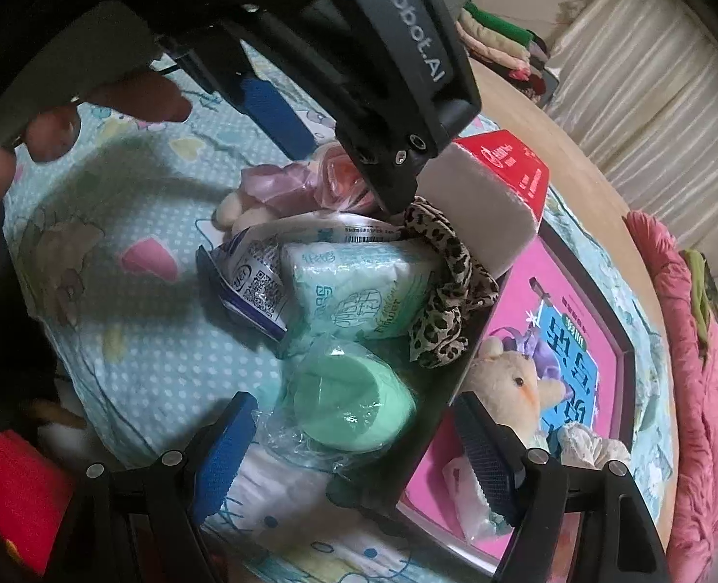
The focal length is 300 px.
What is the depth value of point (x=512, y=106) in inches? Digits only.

29.7

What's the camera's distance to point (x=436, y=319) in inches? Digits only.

5.3

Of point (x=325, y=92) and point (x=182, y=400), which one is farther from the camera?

point (x=182, y=400)

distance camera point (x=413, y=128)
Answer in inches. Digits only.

2.2

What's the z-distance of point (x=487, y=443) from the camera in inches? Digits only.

3.0

